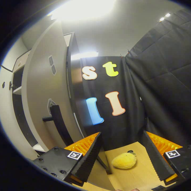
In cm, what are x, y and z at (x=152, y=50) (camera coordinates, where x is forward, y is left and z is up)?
(58.5, -51.9, 52.7)

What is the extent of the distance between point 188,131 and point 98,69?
1271 millimetres

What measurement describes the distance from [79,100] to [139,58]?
0.907 metres

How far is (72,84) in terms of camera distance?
353 mm

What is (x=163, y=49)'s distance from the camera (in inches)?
17.47

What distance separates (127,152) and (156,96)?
696 millimetres

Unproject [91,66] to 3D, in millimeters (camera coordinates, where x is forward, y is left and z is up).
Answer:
(1086, 68, 430)

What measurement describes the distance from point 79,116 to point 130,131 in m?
0.819

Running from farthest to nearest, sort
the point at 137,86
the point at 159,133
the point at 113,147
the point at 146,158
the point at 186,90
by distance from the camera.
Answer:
the point at 137,86 → the point at 113,147 → the point at 159,133 → the point at 146,158 → the point at 186,90

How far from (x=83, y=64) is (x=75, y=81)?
75.9 cm

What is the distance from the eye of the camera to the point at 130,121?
91.1 centimetres

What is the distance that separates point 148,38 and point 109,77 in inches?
29.91

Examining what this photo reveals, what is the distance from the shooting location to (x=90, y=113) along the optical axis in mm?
789

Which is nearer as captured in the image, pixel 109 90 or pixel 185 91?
pixel 185 91

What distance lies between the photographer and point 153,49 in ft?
1.881

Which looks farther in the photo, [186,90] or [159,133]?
[159,133]

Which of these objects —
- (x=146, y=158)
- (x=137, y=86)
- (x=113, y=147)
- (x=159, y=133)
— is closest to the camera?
(x=146, y=158)

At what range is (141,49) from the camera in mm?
762

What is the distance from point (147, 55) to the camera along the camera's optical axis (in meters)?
0.673

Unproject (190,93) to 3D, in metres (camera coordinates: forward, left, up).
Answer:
(0.289, -0.610, 0.024)

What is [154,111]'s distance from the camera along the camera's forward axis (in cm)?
69.8

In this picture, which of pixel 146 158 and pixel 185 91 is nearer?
pixel 185 91

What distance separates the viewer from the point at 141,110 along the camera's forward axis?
0.899 m
